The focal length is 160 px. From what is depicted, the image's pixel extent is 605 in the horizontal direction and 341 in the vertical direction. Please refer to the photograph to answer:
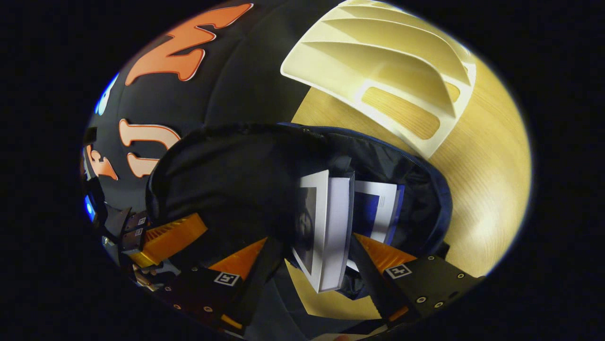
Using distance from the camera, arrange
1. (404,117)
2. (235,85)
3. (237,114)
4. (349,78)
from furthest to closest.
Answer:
(237,114)
(235,85)
(349,78)
(404,117)

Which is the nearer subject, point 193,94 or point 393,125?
point 393,125

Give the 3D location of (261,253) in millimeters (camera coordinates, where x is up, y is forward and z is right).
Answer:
(-74, 107, -35)

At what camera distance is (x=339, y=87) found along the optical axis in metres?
0.247

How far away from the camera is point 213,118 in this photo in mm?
368

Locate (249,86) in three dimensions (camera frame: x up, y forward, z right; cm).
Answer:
(28.3, 34.8, -15.2)

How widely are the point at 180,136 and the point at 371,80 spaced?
0.548 metres

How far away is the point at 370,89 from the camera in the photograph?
0.798 ft

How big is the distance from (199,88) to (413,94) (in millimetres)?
491

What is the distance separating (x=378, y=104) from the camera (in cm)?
23.3

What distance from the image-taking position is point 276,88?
15.36 inches

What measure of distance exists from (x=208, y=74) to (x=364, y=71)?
38.3cm

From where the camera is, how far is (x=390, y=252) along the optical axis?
0.090 m

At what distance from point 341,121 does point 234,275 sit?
0.358 m

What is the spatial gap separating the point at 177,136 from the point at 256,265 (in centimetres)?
48.3

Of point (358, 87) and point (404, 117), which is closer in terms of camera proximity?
point (404, 117)

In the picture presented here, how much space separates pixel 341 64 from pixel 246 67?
25.7cm

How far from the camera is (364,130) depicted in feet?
0.880

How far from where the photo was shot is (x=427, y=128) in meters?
0.159

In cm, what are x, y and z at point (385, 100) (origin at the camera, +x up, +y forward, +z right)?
(15.5, 21.9, 15.2)

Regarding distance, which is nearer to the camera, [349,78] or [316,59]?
[316,59]

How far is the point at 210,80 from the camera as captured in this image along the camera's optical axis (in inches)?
10.65

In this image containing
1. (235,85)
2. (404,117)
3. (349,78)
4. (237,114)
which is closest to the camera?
(404,117)
